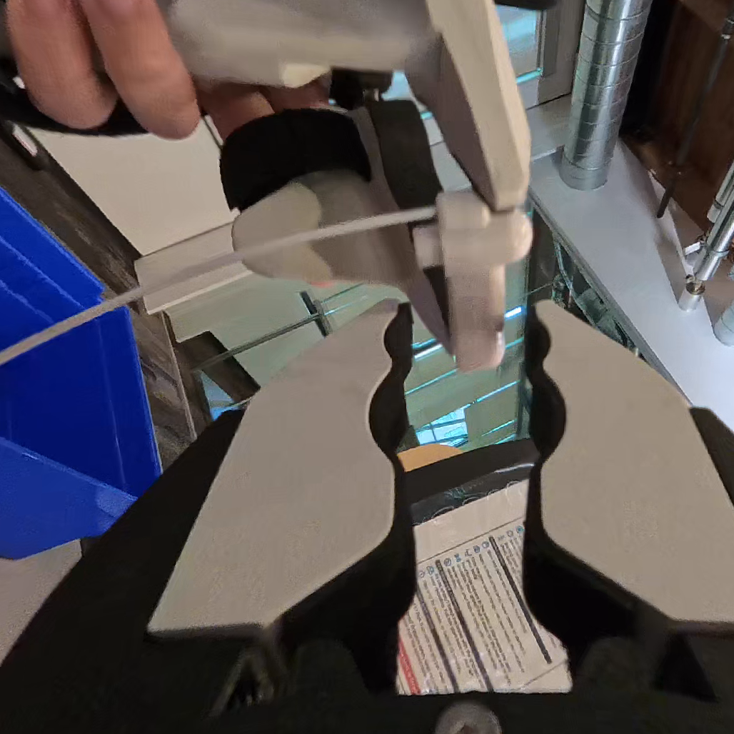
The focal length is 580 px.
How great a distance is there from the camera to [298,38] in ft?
0.347

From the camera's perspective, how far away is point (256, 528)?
0.079m

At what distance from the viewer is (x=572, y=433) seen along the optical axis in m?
0.086

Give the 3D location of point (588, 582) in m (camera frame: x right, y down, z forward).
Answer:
(0.027, 0.026, 0.065)

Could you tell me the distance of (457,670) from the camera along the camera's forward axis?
0.488 meters

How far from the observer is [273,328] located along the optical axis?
4.637 metres

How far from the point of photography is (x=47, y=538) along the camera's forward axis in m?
0.453

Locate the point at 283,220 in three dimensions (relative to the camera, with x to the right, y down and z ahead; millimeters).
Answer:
(-21, -41, 165)

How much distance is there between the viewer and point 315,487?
0.275 ft

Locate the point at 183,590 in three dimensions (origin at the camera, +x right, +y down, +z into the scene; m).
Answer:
(-0.020, 0.026, 0.073)

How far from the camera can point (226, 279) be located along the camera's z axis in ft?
11.637

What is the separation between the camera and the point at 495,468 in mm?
588
